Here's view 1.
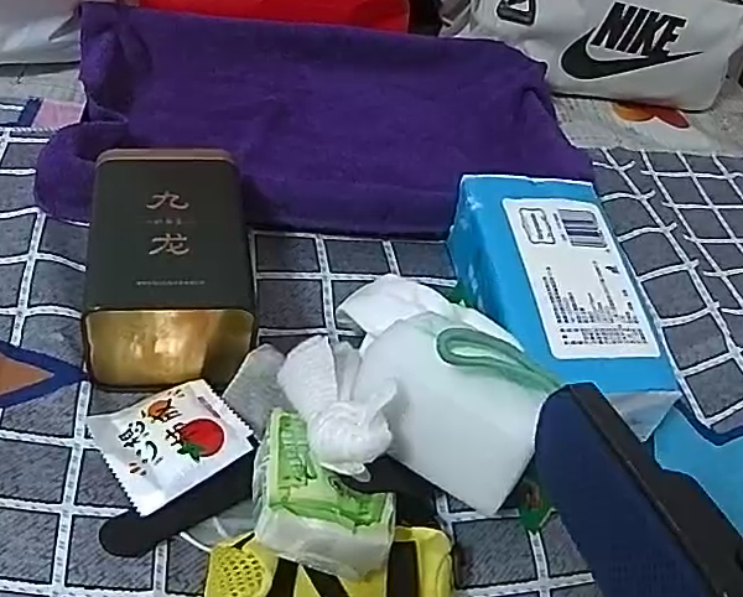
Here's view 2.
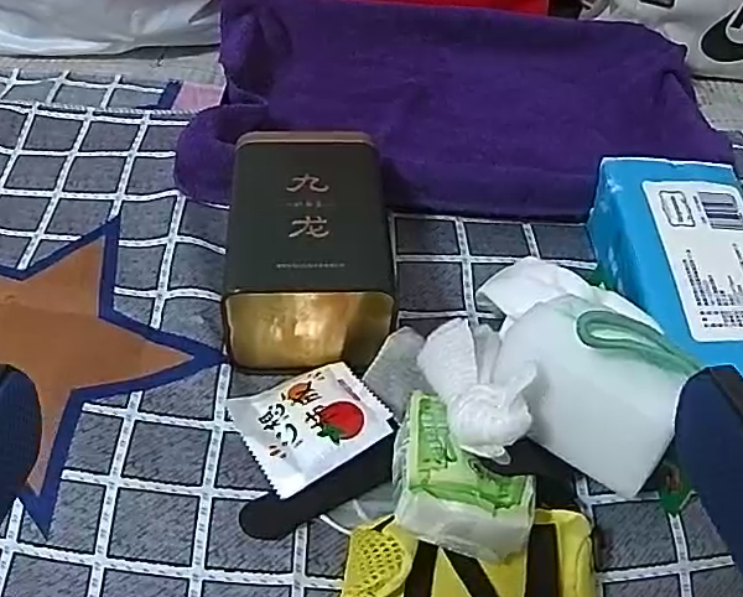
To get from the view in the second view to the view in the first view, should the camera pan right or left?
Right.
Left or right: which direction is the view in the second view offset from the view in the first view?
Left.
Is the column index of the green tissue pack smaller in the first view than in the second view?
Yes.
